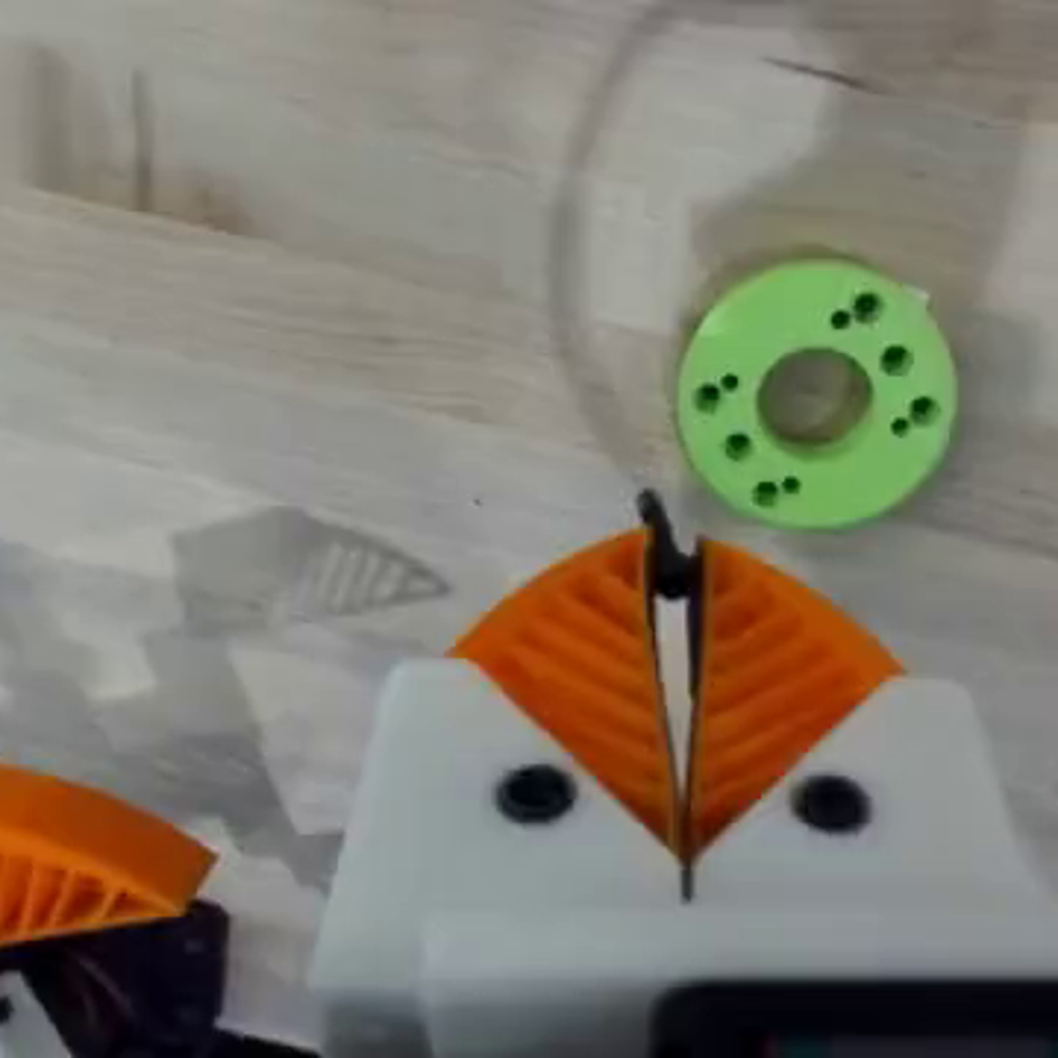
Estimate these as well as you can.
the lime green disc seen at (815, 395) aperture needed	0.09 meters.
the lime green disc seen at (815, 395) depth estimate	0.36 meters.
